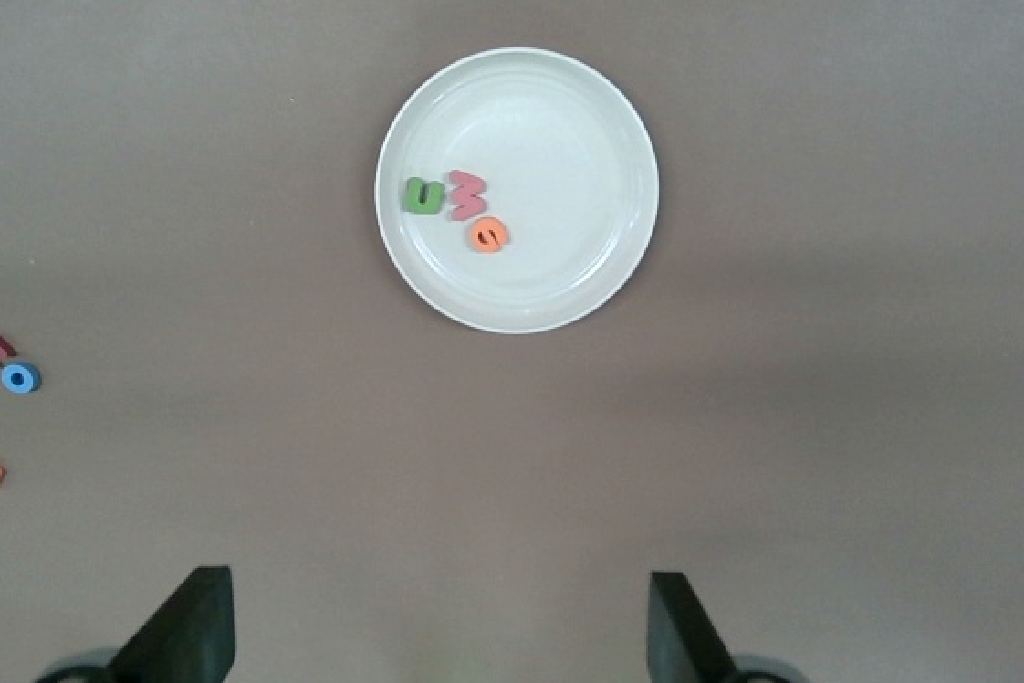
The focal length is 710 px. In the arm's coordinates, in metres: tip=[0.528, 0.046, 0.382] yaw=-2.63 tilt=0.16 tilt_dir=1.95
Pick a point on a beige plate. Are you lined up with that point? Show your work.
Beige plate: at (577, 178)
Where the gripper would land: (484, 270)
Gap right in the image ≈ 0.068 m
Gap up in the image ≈ 0.067 m
Image right, in the arm's axes = (cos(yaw), sin(yaw)) = (cos(-2.63), sin(-2.63)) = (-0.872, -0.490)
Image up, in the arm's axes = (-sin(yaw), cos(yaw)) = (0.490, -0.872)
Move = gap right × image right + gap up × image up = 0.068 × (-0.872, -0.490) + 0.067 × (0.490, -0.872) = (-0.026, -0.092) m
New position = tip + move = (0.528, 0.046) + (-0.026, -0.092) = (0.502, -0.046) m
Distance to move = √((-0.026)² + (-0.092)²) = 0.096 m
Lined up (within 0.02 m)? 0.096 ≥ 0.02, so no
